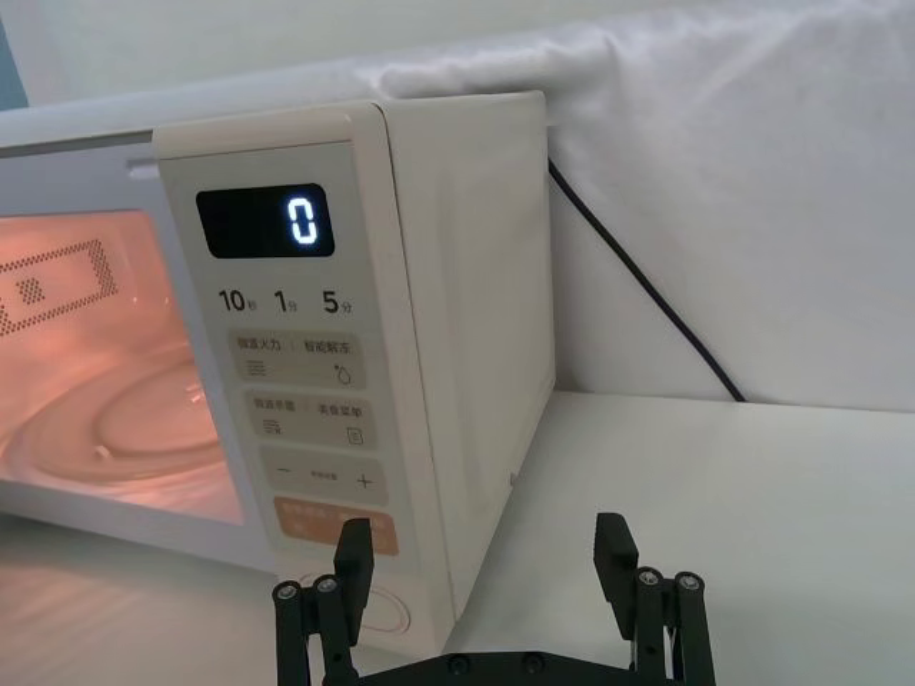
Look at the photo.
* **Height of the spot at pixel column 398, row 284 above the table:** 0.192 metres
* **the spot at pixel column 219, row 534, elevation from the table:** 0.055 metres
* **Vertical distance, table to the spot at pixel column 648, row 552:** 0.000 metres
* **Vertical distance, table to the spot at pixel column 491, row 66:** 0.278 metres
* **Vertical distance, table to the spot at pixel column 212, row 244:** 0.211 metres
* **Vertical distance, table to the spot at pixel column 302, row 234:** 0.213 metres
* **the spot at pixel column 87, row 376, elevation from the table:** 0.065 metres
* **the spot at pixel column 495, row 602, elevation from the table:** 0.000 metres
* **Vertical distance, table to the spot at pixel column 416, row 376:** 0.155 metres
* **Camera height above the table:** 0.243 metres
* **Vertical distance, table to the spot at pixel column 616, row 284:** 0.105 metres
